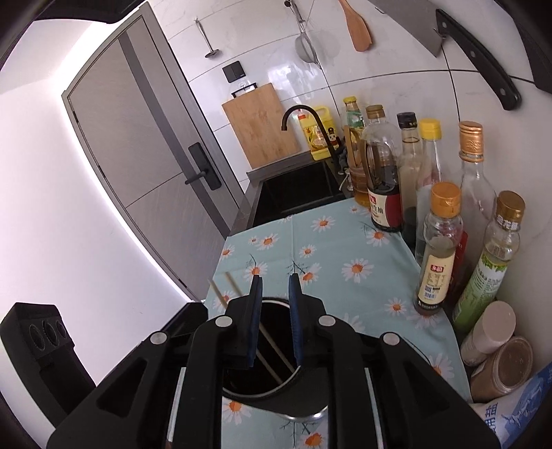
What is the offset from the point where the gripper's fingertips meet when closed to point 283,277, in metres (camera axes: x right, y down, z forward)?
(0.020, 0.066, 0.311)

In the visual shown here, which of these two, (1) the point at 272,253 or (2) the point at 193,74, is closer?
(1) the point at 272,253

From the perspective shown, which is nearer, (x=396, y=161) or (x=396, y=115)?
(x=396, y=161)

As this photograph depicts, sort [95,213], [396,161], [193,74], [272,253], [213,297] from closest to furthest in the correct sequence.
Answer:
[396,161]
[213,297]
[272,253]
[193,74]
[95,213]

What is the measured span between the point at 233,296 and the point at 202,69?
987 mm

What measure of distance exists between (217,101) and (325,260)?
0.88 meters

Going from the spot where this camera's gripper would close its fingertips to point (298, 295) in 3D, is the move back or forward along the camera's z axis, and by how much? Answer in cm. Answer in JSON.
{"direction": "back", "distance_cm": 3.2}

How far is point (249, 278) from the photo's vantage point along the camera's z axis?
0.48m

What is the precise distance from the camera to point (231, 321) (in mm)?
79

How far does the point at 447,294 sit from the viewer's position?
21.6 centimetres

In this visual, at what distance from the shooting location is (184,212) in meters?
1.25

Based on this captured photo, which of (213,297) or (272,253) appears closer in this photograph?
(213,297)

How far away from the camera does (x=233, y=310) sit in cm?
9.1

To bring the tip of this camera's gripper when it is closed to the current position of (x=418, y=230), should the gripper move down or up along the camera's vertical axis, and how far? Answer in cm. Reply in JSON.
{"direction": "up", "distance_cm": 3.4}

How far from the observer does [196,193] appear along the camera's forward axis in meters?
1.17

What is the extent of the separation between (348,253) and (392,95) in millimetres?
347

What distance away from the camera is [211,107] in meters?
0.87

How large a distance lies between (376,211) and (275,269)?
25.5 centimetres

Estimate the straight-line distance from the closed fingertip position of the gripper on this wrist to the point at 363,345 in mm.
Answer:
70

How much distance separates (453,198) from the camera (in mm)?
145

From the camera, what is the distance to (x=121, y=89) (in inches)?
30.60

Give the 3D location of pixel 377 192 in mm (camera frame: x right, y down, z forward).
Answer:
(204, -71, 377)

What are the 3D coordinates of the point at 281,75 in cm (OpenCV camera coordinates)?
(3.3, -69.3, 77.1)

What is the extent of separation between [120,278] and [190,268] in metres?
0.56

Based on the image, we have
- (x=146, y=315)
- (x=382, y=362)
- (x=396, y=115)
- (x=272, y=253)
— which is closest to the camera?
(x=382, y=362)

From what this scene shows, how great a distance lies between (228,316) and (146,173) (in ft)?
4.32

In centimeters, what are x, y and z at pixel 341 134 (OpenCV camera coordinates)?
(31.2, -43.5, 87.0)
